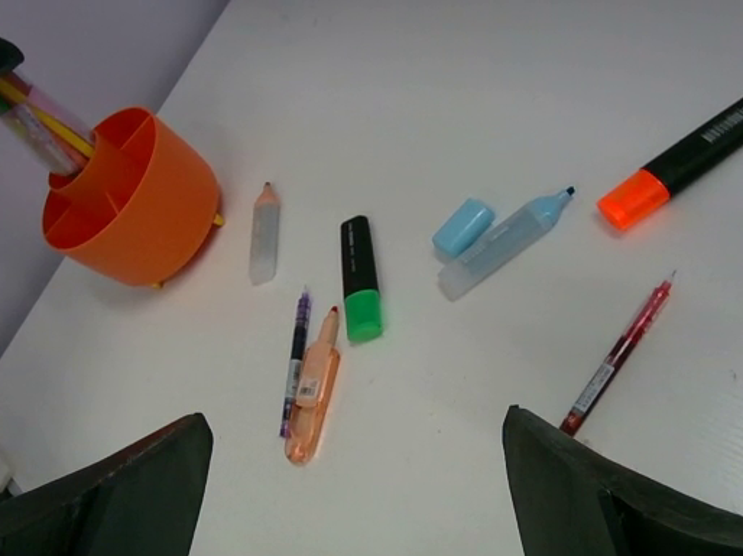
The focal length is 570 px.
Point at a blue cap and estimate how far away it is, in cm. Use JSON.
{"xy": [474, 217], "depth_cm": 38.1}
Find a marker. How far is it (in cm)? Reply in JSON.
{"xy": [730, 129], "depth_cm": 31.8}
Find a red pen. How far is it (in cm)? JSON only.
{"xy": [654, 306], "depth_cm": 31.2}
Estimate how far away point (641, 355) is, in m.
0.312
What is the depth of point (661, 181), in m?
0.326
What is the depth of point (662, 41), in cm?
37.6
